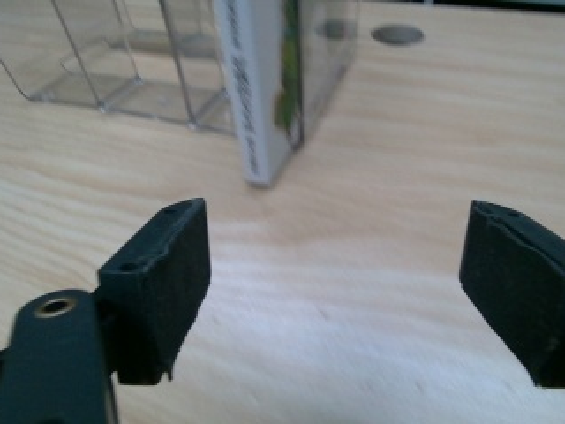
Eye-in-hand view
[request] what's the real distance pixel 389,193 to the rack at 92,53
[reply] 22.4 centimetres
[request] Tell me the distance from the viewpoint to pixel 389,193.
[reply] 21.3 centimetres
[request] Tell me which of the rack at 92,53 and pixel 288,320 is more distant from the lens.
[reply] the rack at 92,53
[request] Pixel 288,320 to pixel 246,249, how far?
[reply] 4.5 centimetres
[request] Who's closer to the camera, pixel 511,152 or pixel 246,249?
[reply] pixel 246,249
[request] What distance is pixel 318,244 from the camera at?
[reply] 19.2 centimetres
